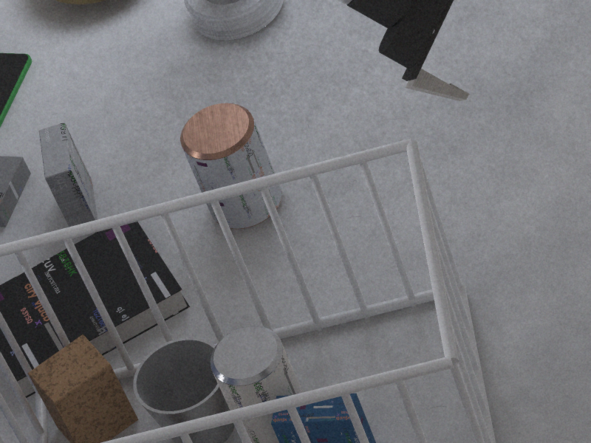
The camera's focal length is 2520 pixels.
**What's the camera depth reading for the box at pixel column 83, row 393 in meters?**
2.29

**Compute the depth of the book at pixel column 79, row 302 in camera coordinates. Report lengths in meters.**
2.43

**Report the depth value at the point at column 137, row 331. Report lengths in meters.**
2.42

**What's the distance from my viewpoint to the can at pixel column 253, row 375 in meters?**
2.19

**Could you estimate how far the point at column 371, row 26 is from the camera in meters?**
2.62

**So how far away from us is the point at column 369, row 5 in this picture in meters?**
2.18

